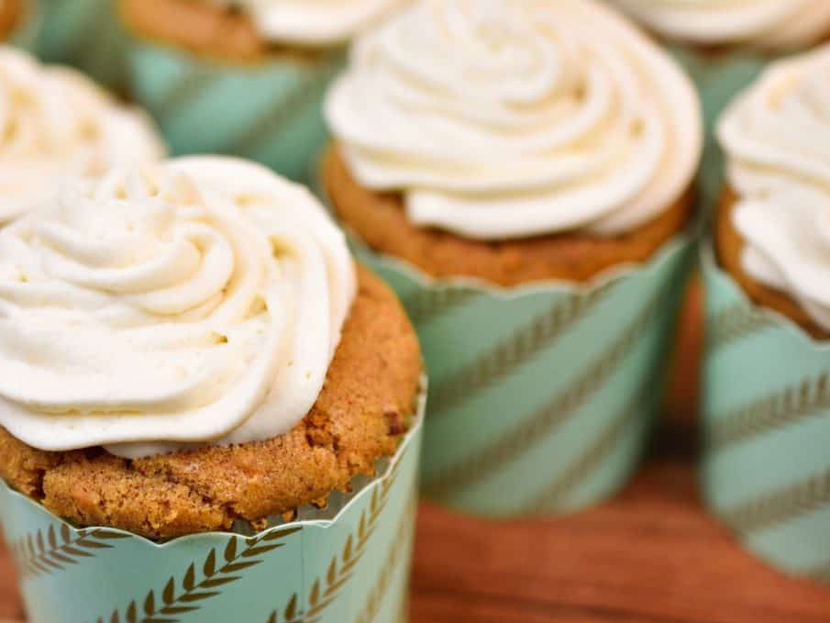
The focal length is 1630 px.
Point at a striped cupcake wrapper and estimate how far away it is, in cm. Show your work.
Pixel: (540, 383)
Edge pixels: (425, 450), (692, 259)
Span in the image = √((692 − 425)² + (450 − 259)²) = 328 px
Physical span ≈ 5.7 cm
Depth = focal length × physical span ÷ span in the image = 1630 × 5.7 ÷ 328 = 28.3 cm
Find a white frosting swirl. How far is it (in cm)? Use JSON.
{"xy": [162, 310], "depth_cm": 22.9}
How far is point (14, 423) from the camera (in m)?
0.23
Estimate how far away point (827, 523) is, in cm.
27.4
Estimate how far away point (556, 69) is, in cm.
27.9
